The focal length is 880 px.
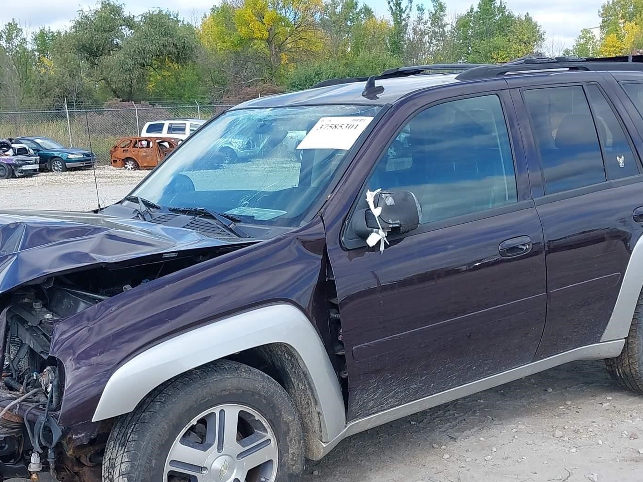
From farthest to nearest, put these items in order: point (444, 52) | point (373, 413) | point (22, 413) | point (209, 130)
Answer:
1. point (444, 52)
2. point (209, 130)
3. point (373, 413)
4. point (22, 413)

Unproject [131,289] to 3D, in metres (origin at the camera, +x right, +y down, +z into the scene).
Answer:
(-0.76, 0.20, 3.53)

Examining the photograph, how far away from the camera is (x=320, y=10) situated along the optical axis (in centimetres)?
6500

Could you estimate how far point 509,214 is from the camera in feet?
14.8

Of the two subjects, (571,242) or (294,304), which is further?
(571,242)

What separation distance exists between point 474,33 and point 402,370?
68.4 meters

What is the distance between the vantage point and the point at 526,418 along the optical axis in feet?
17.1

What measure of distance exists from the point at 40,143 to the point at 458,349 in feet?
106

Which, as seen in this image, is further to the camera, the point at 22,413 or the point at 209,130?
the point at 209,130

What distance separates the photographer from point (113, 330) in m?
3.38

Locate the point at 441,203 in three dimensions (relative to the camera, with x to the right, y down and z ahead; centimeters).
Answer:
(59, -18, 435)

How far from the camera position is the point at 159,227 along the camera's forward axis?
164 inches

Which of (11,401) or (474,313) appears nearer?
(11,401)

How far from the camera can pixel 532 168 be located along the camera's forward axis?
15.4 feet

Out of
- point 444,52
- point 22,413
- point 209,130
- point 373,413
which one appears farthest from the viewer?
point 444,52

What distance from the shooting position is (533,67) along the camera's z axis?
5246 mm

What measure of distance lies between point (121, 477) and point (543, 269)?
241 centimetres

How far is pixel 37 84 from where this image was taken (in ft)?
178

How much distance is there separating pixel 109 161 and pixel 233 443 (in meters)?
36.0

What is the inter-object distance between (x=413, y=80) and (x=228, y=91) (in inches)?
2031

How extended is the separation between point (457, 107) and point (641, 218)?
1.37 metres

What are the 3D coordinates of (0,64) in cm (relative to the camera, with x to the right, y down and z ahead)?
(-2204, -1208, 6144)

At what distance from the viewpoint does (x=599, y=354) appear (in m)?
5.12
